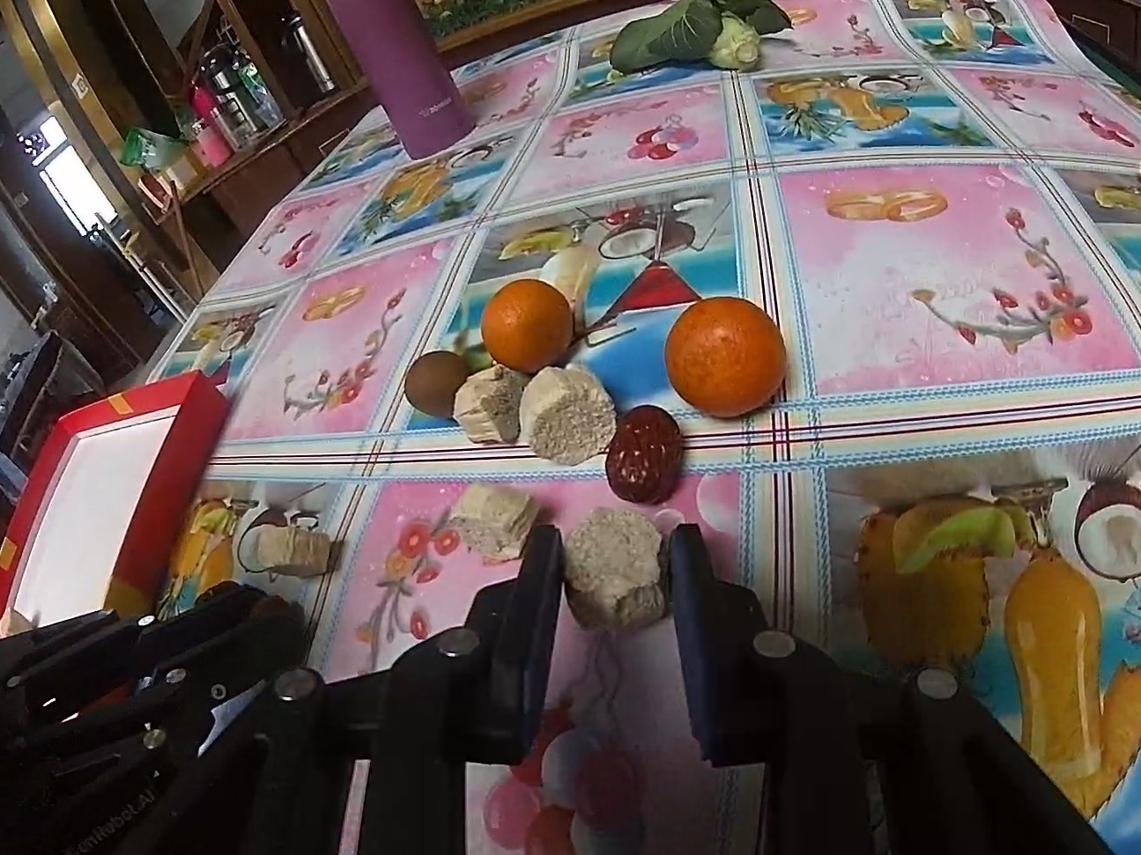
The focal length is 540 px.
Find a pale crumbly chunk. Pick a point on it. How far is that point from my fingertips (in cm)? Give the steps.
Where the fingertips would meet: at (615, 556), depth ≈ 12.9 cm
Pale crumbly chunk: at (618, 571), depth ≈ 11.4 cm
Ahead = object depth − fingertip depth = 11.4 − 12.9 = -1.5 cm
Right of the fingertips ≈ 0.1 cm
Down from the fingertips ≈ -0.1 cm
Total distance = √(ahead² + right² + down²) = √((-1.5)² + 0.1² + (-0.1)²) = 1.5 cm
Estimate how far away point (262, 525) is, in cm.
18.9
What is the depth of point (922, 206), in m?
0.19
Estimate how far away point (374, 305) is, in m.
0.26
